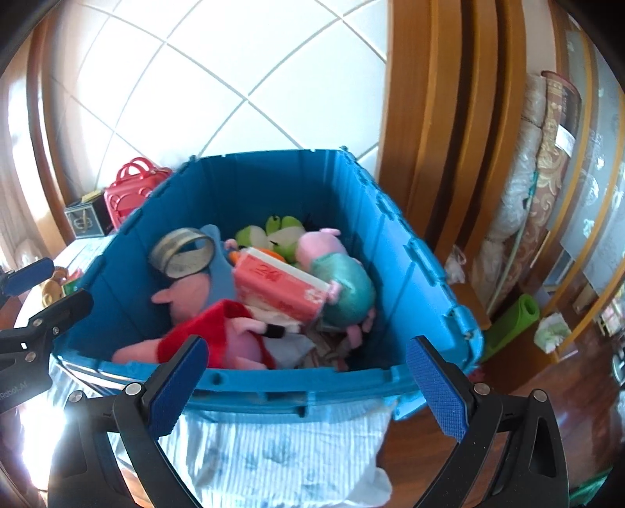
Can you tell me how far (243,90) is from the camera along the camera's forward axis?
2.022ft

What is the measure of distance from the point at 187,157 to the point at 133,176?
0.228 metres

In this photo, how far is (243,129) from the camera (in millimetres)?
715

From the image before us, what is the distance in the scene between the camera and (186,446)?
30.3 cm

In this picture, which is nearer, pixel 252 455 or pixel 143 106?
pixel 252 455

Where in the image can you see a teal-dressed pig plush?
(344, 288)

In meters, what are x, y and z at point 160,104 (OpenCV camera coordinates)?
(-0.539, -0.578, 0.597)

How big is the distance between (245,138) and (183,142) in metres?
0.249

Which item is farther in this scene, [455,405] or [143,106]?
[143,106]

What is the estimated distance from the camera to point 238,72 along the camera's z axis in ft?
1.871

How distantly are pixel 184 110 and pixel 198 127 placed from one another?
92mm

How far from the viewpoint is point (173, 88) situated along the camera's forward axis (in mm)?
569

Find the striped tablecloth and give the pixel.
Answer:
[274, 449]

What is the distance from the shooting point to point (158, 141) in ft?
2.264

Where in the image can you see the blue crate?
(274,187)

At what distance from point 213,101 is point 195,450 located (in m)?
0.962

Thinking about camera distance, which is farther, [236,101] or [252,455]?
[236,101]

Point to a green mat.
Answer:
(512,324)

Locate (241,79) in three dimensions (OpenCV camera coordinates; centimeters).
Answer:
(-22.2, -60.4, 58.8)

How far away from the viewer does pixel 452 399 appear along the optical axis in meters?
0.062

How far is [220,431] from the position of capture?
0.339 metres
